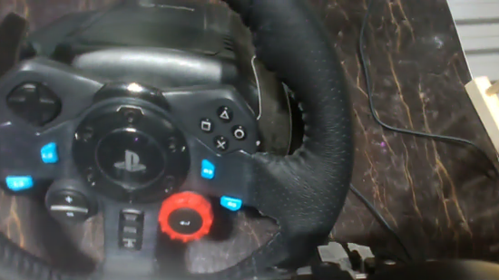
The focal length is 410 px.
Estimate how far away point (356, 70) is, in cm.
48.6
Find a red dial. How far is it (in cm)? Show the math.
Position in the image: (186, 213)
Endpoints: (159, 217), (212, 217)
Size in the image = 212 - 159 = 53 px
True size: about 3.5 cm
Depth = focal length * true size / size in the image = 410 * 3.5 / 53 = 27.1 cm
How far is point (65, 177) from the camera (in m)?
0.260
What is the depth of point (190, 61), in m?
0.292
